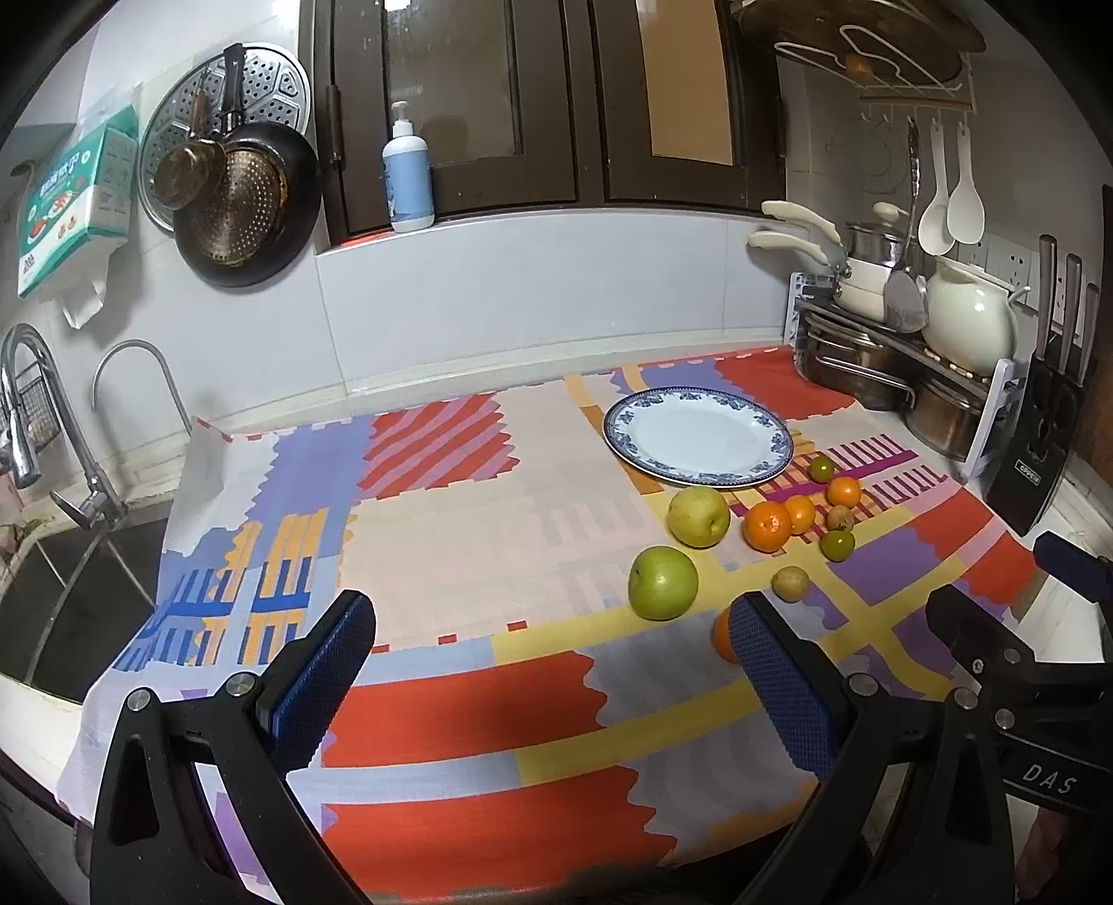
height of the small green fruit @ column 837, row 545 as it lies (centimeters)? 2.2 centimeters
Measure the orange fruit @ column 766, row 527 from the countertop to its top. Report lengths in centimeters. 3.4 centimeters
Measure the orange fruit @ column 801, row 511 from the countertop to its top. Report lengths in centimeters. 2.6 centimeters
